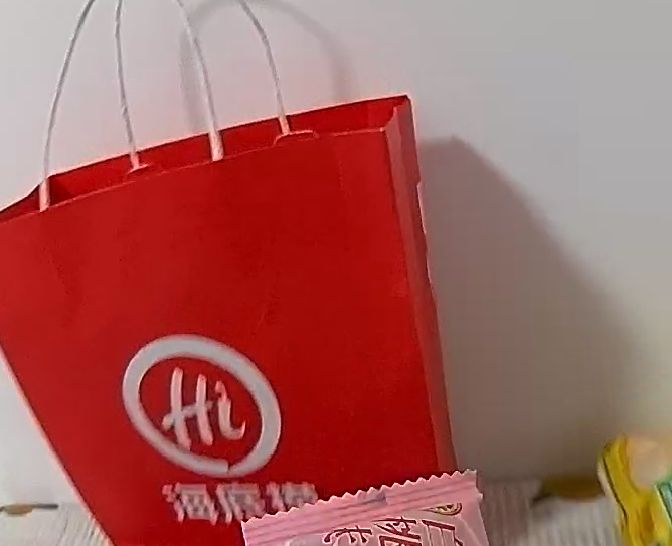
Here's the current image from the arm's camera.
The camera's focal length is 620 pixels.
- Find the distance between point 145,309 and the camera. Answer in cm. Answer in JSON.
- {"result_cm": 27.6}
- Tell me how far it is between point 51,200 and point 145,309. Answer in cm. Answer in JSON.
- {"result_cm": 14.8}
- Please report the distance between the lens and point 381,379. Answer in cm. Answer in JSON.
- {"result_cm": 27.5}
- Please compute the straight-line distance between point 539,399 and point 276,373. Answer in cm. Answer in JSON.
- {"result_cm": 21.1}
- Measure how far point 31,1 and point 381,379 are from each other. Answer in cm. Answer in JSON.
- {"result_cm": 33.1}
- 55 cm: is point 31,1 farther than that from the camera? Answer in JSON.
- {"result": false}
